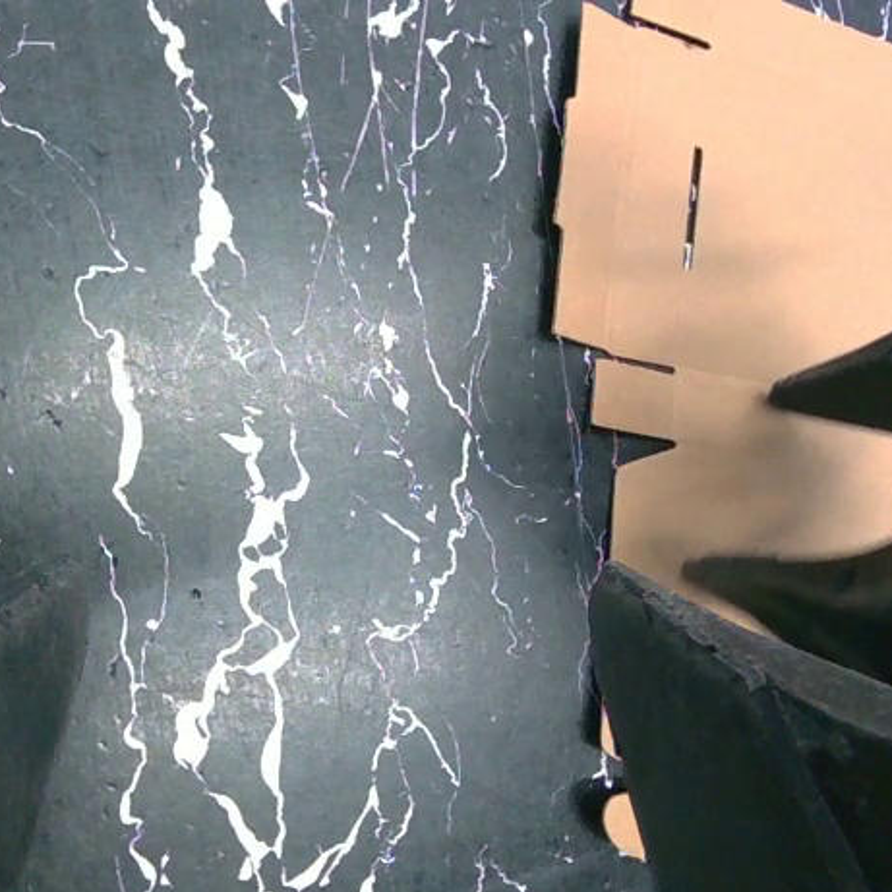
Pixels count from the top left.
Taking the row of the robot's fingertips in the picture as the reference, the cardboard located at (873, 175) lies above it.
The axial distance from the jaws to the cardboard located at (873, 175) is 26 cm.
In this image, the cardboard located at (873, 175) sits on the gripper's right.
